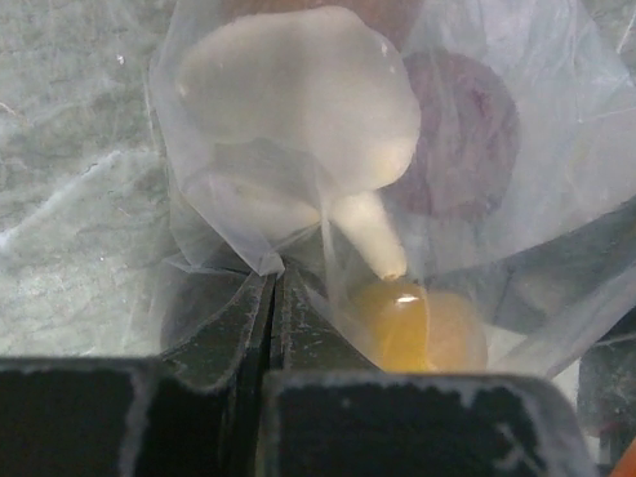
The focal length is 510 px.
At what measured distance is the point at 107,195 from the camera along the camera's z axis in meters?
0.166

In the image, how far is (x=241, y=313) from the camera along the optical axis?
103 mm

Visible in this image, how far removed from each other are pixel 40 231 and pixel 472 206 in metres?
0.183

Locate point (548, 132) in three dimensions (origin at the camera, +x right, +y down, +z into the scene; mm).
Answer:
(113, -53, 249)

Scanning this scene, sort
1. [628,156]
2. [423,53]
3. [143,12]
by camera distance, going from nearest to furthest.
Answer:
[143,12] → [423,53] → [628,156]

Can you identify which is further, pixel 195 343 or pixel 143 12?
pixel 143 12

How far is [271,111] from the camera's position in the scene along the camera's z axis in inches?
6.77

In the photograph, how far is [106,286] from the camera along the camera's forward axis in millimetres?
179

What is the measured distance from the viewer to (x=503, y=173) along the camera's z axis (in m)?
0.243

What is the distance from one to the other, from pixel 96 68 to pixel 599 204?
0.837ft

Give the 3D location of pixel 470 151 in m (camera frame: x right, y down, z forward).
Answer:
(0.069, -0.040, 0.230)

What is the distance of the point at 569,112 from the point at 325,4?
0.146 m

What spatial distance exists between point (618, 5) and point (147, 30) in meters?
0.219

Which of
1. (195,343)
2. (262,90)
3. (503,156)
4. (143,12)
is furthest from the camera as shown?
(503,156)

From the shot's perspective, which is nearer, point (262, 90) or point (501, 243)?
point (262, 90)

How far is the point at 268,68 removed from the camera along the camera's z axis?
0.549 feet

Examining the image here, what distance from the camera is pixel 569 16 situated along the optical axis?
0.227m

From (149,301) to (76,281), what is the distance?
0.027 meters

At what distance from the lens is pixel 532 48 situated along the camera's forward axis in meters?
0.228

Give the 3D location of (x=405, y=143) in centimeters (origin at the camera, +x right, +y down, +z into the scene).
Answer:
(3.2, -3.4, 18.3)

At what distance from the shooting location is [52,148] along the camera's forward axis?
0.500ft

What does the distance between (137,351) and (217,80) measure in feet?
0.352
